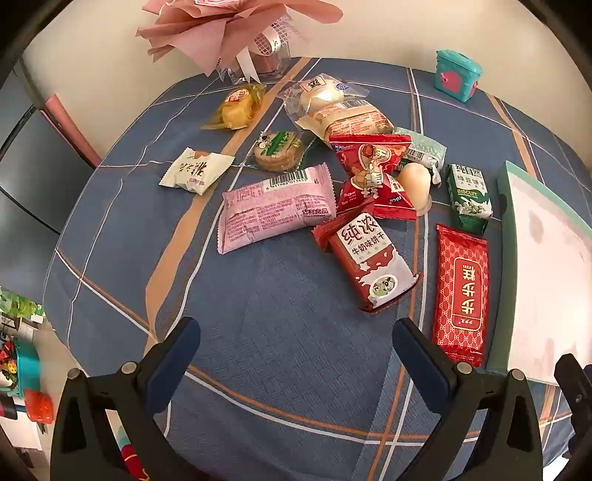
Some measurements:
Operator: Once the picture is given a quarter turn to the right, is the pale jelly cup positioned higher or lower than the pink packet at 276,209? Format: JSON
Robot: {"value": "lower"}
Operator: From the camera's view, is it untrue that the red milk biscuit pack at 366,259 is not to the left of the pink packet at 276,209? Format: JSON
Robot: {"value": "no"}
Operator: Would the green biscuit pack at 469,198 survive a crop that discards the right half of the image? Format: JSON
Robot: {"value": "no"}
